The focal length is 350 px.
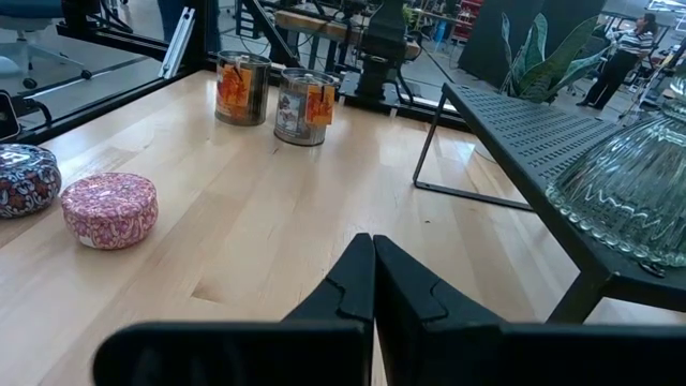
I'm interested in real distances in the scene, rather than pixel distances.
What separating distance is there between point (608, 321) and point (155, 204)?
41.2 centimetres

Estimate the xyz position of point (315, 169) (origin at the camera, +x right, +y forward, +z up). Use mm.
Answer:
(-33, 446, 30)

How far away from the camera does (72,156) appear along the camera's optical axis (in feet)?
1.172

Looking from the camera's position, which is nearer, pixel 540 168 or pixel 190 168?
pixel 540 168

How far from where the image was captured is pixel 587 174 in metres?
0.181

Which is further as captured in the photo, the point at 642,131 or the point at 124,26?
the point at 124,26

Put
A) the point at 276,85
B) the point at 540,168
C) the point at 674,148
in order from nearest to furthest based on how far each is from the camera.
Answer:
1. the point at 674,148
2. the point at 540,168
3. the point at 276,85

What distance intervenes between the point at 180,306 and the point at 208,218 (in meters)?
0.102

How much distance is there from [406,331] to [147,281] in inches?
9.32

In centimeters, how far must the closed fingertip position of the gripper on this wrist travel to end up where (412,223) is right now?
28.5

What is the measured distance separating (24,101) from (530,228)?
1.953ft

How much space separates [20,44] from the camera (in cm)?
220.7

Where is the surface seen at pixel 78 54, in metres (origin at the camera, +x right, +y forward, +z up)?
(-1.991, 2.611, 1.056)

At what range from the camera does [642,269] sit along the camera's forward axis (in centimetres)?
14.9

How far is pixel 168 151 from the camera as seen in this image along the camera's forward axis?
15.93 inches

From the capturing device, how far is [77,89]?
7.892ft

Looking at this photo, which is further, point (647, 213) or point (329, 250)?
point (329, 250)

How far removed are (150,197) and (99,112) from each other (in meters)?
0.276

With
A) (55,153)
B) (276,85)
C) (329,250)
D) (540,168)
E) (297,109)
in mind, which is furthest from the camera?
(276,85)

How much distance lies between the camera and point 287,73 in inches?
19.40

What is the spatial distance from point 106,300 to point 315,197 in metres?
0.215

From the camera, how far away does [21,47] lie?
7.269 ft

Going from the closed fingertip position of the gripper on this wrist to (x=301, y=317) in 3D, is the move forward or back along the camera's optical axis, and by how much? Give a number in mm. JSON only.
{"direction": "back", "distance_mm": 51}

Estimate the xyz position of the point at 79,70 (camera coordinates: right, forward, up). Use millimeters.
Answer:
(-1966, 2589, 926)

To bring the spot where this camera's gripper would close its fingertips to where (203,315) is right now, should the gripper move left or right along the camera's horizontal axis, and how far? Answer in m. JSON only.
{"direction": "left", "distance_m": 0.104}

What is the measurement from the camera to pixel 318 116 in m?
0.473

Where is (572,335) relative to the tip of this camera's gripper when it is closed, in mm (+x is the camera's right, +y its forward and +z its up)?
(13, -74, 4)
